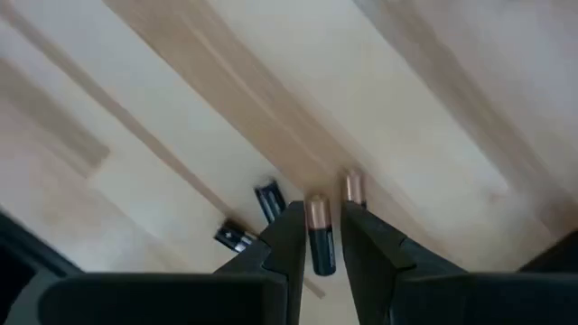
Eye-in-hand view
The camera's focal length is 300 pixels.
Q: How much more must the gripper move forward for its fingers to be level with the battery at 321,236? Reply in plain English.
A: The gripper's remaining advance to be level with the battery at 321,236 is 5 cm.
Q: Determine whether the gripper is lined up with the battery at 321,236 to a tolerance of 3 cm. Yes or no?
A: no
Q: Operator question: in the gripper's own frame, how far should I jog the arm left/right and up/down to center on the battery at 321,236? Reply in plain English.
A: The in-plane displacement from the gripper axis to the battery at 321,236 amounts to 1 cm to the right and 5 cm down.
